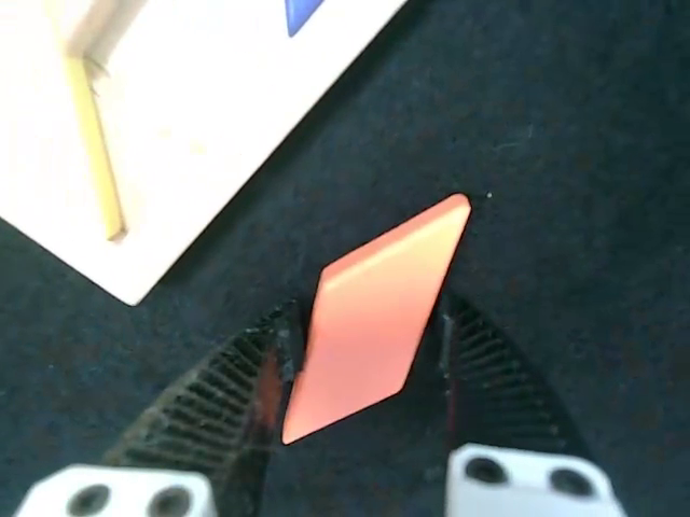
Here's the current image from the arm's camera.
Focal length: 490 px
Q: How far away from the viewer does the point at (x=610, y=152) sit in mm?
A: 106 mm, roughly.
Q: How far into the scene is the point at (x=468, y=246), counting from the camera in mm?
A: I'd estimate 113 mm.
Q: Give me the range from the camera to the point at (x=328, y=352). Report lengths in mm.
A: 119 mm.
Q: Report the depth value at the point at (x=335, y=26). Report lengths in mm.
A: It's 92 mm away.
Q: farther from camera: the point at (x=468, y=64) or the point at (x=40, y=455)?
A: That would be the point at (x=40, y=455).
Q: please estimate depth for the point at (x=79, y=432)
Report lengths in mm.
A: It's about 130 mm away.
Q: Estimate the true distance between the point at (x=335, y=26) and the point at (x=610, y=152). Report lengths in mm.
A: Close to 64 mm.
